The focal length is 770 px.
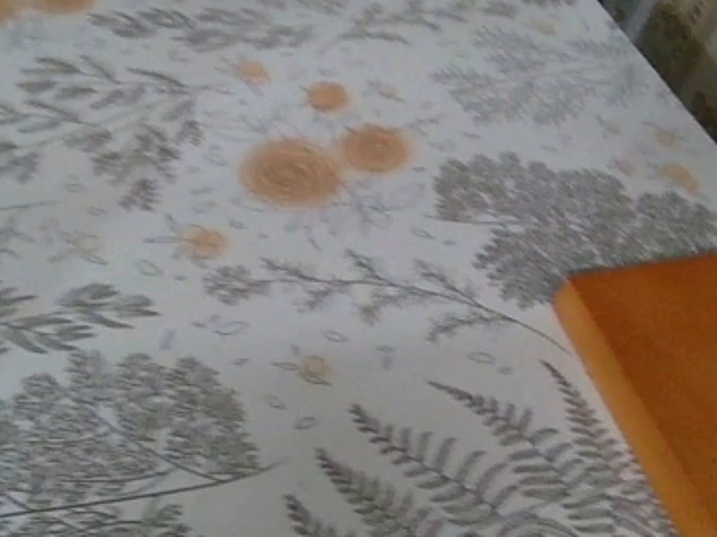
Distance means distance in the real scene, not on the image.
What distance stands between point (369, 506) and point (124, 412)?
0.263 ft

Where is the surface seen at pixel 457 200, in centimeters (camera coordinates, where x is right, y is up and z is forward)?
(4.1, 2.8, 32.2)

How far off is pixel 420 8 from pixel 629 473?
10.70 inches

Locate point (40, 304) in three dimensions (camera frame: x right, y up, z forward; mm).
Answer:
(-107, -12, 255)

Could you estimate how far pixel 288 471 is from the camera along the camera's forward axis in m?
0.232

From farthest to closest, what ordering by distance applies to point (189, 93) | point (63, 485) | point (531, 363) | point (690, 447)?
point (189, 93), point (531, 363), point (690, 447), point (63, 485)

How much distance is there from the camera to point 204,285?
272mm

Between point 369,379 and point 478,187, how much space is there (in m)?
0.112

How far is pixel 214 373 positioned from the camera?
249 mm

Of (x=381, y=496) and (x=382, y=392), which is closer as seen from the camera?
(x=381, y=496)

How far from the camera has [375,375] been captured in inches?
10.20

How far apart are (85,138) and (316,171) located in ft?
0.314

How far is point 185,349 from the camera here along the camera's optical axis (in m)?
0.253

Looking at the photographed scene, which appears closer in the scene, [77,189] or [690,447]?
[690,447]

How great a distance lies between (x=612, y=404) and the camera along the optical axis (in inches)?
10.39

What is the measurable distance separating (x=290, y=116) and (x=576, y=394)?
0.556 feet

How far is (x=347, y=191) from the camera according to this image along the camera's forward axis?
315mm

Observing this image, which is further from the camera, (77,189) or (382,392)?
(77,189)

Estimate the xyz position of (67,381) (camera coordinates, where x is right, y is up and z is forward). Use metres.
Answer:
(-0.092, -0.035, 0.238)

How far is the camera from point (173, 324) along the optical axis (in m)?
0.258

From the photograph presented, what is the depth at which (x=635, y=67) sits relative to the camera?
0.413 m

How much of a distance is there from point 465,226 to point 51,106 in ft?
0.592

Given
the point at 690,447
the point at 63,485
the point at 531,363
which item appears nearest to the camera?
the point at 63,485
